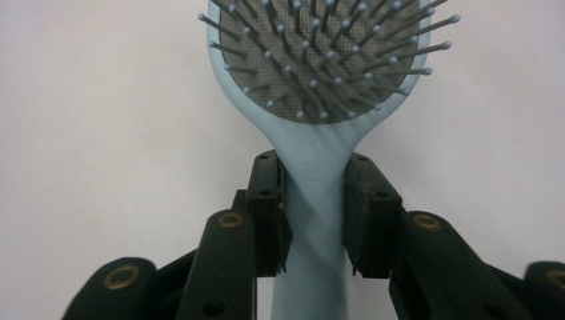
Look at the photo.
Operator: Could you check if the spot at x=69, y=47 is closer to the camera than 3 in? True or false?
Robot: False.
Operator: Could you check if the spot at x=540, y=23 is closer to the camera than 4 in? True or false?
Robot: False.
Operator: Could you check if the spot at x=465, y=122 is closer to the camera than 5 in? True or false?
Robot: False.
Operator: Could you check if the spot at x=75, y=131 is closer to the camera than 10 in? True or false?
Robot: True.
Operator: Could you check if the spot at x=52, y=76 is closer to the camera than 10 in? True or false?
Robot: True.
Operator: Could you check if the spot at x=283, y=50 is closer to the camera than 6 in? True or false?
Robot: True.
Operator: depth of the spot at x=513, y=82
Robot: 7.9 in.
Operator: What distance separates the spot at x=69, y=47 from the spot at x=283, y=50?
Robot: 7.0 in.
